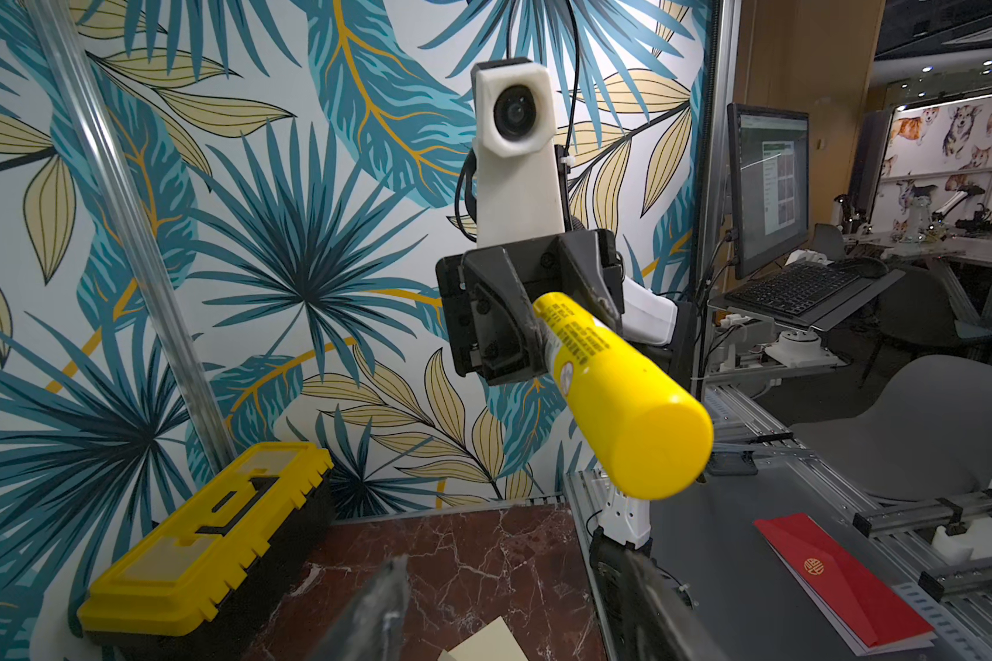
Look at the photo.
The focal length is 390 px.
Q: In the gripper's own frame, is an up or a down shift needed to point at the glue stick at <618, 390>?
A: up
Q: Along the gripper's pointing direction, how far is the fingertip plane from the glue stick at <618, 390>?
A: 1.2 centimetres
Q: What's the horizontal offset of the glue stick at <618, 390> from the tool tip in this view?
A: right 2.4 centimetres
